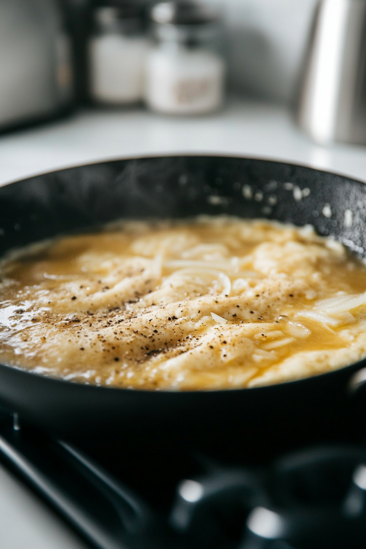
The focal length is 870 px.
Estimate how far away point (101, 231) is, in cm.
78.5
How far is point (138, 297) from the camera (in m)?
0.695
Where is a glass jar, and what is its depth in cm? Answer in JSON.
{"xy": [118, 55], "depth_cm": 95.4}
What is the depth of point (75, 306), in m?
0.680
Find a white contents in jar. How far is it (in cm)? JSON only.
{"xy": [184, 81], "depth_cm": 93.6}
